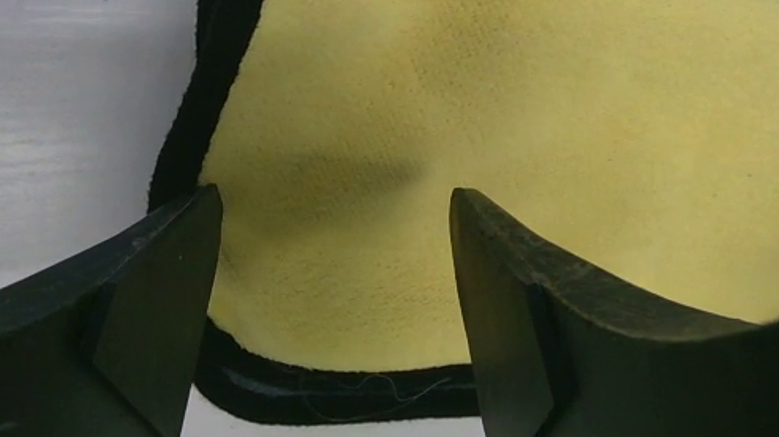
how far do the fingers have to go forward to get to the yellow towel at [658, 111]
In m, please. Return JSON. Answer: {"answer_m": 0.037}
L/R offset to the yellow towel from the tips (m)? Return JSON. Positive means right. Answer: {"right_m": 0.095}
